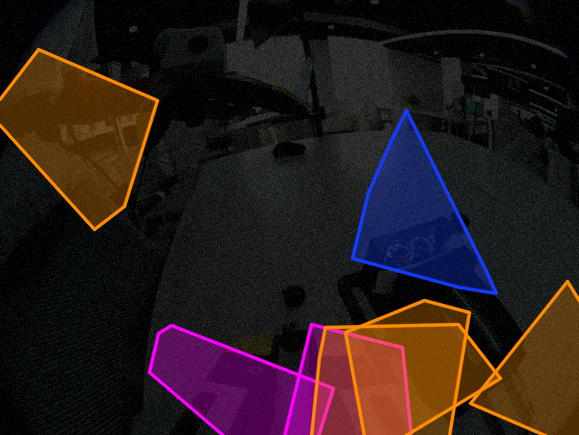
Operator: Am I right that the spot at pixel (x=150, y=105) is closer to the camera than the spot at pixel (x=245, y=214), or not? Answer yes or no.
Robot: Yes.
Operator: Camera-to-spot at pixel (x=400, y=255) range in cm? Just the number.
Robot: 13.0
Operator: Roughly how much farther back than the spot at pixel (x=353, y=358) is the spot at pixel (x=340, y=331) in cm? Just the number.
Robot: 6.5
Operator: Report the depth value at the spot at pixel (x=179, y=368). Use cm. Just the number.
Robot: 11.9
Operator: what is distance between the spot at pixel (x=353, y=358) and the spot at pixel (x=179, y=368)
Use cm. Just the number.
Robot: 13.9
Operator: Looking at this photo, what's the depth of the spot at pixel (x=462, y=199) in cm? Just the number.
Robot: 26.8
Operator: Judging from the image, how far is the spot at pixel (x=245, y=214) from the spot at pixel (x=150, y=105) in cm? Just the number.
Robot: 20.7
